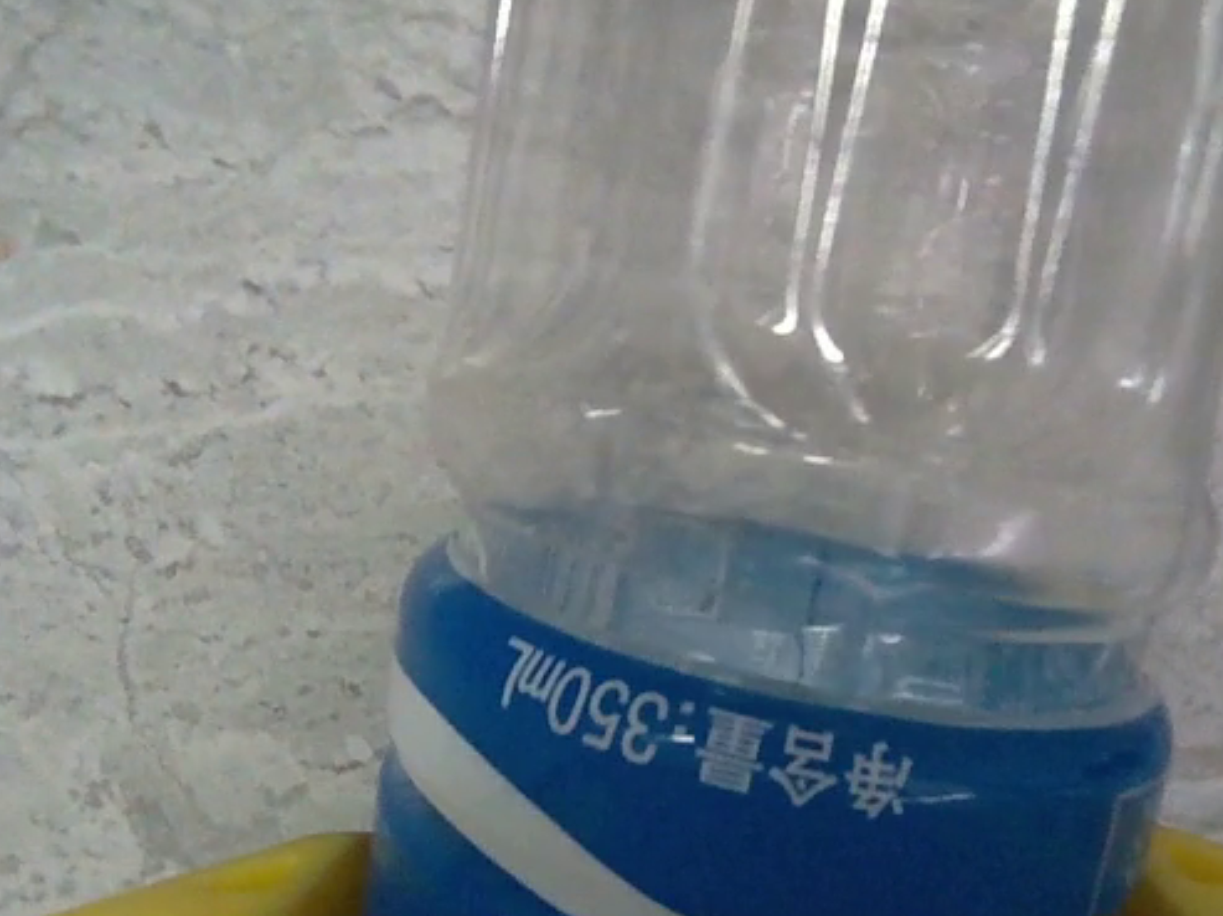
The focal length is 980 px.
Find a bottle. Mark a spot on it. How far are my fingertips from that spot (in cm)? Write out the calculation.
Where the fingertips would meet: at (720, 884), depth ≈ 9.3 cm
Bottle: at (829, 356), depth ≈ 11.5 cm
Ahead = object depth - fingertip depth = 11.5 - 9.3 = 2.2 cm
Right of the fingertips ≈ 1.3 cm
Down from the fingertips ≈ -5.4 cm
Straight-line distance = √(ahead² + right² + down²) = √(2.2² + 1.3² + (-5.4)²) = 6.0 cm
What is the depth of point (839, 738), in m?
0.06
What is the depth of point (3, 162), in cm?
9.9
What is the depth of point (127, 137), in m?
0.10
